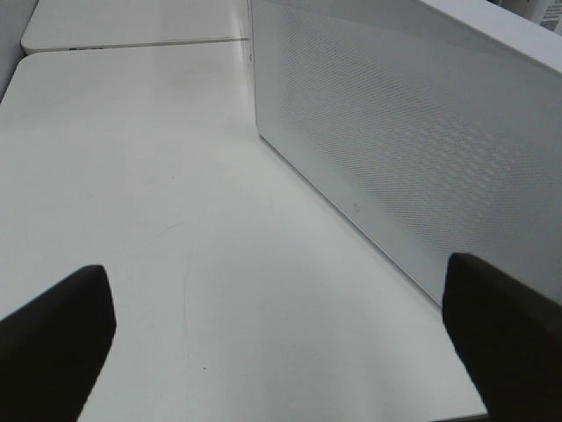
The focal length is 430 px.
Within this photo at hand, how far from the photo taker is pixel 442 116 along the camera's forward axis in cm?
29.0

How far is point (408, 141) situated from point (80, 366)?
0.909 ft

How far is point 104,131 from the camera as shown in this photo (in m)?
0.55

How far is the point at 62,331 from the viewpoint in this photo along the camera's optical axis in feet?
0.31

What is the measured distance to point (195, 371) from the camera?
36.3 centimetres

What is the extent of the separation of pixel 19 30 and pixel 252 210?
1.657 feet

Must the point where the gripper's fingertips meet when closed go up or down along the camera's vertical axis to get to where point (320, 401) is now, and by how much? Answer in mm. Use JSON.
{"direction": "down", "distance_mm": 136}

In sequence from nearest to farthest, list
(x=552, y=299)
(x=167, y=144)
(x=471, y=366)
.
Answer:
(x=471, y=366), (x=552, y=299), (x=167, y=144)

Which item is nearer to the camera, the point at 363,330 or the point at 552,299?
the point at 552,299

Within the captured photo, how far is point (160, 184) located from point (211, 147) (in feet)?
0.26

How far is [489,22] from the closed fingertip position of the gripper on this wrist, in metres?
0.21

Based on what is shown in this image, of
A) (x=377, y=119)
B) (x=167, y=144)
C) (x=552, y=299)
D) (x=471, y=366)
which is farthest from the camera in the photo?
(x=167, y=144)

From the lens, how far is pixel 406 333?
1.264ft

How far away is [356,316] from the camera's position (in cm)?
39.5

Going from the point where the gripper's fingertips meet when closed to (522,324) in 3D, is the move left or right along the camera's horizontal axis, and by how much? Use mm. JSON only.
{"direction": "right", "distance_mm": 49}

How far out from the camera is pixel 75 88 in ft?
1.99

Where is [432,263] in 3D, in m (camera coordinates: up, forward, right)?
(-0.061, 0.371, 0.130)

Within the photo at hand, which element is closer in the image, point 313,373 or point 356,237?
point 313,373

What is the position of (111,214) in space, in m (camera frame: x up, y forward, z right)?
(-0.025, 0.465, -0.179)

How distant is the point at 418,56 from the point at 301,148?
0.654 ft

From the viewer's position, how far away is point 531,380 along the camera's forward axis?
0.09 m

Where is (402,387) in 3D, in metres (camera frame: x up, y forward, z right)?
(-0.159, 0.357, 0.100)

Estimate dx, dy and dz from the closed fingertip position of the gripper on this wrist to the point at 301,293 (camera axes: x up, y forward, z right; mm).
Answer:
(-64, 288, 21)

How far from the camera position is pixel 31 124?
21.92 inches

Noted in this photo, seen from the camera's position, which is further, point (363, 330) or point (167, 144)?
point (167, 144)

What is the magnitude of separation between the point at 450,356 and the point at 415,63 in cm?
24.7

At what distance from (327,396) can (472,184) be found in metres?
0.20
